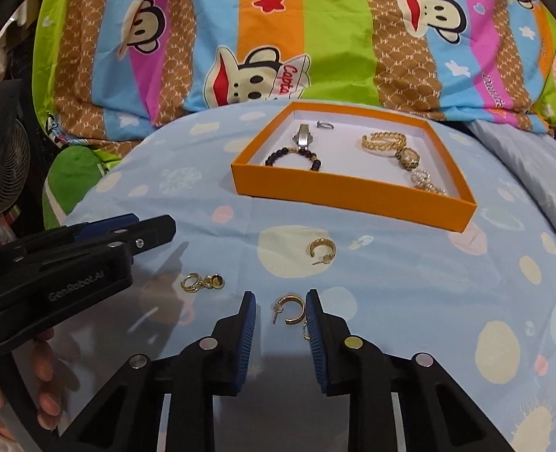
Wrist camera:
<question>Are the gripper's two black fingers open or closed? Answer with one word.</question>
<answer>Open</answer>
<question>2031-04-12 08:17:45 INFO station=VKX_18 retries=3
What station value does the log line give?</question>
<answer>VKX_18</answer>
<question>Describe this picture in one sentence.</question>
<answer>A black gripper reaches over a pale blue spotted cloth with small rings or earrings on it, in front of an orange-rimmed tray of jewellery and a colourful cartoon-print fabric.</answer>
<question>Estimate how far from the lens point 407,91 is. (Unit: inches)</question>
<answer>From the lens, point 407,91 is about 14.1 inches away.</answer>
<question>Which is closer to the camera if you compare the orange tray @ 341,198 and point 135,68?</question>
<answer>Checking the orange tray @ 341,198 against point 135,68, the one with less depth is the orange tray @ 341,198.</answer>
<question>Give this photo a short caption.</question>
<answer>Gripper above scattered jewellery</answer>
